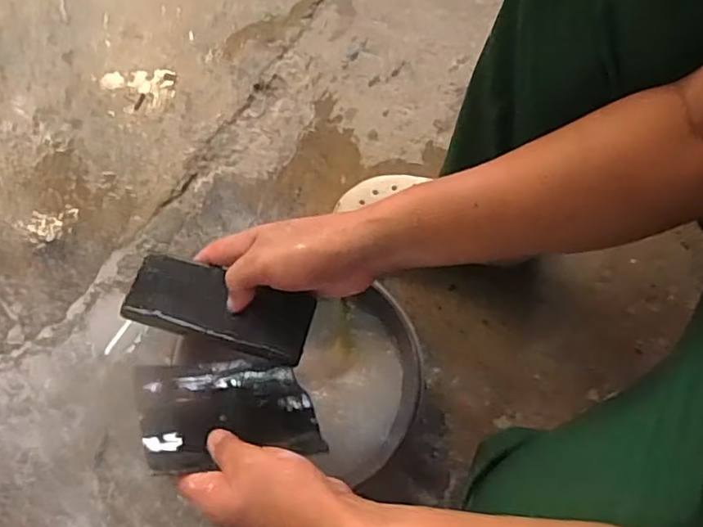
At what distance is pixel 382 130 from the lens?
909 mm

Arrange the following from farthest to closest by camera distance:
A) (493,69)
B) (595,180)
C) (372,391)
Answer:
(372,391), (493,69), (595,180)

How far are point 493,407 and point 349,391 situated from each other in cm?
27.5

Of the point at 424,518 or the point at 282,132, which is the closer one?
the point at 424,518

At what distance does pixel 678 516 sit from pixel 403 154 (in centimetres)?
59.3

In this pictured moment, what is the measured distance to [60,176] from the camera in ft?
2.819

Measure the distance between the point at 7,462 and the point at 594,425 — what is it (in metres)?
0.683

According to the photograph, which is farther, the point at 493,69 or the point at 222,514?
the point at 493,69

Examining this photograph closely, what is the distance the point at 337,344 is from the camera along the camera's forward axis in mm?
639

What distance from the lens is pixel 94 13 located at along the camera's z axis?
95.4cm

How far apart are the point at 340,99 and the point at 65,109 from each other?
40.4 cm

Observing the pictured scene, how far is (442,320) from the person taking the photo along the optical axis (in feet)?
2.746

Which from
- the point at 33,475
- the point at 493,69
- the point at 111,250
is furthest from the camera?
the point at 111,250

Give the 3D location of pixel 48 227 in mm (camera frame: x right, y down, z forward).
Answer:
(-415, -50, 836)

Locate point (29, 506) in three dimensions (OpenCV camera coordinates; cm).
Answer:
(-39.3, 29.6, 74.3)

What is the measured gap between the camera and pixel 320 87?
917 millimetres

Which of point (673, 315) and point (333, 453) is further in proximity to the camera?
point (673, 315)

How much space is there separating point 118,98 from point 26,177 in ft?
0.564

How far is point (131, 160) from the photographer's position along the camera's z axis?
2.849ft

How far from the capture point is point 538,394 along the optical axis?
0.819 metres

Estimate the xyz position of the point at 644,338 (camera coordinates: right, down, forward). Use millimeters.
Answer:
(405, 104, 843)

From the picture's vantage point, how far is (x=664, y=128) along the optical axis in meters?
0.391

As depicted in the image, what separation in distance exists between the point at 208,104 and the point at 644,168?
26.38 inches
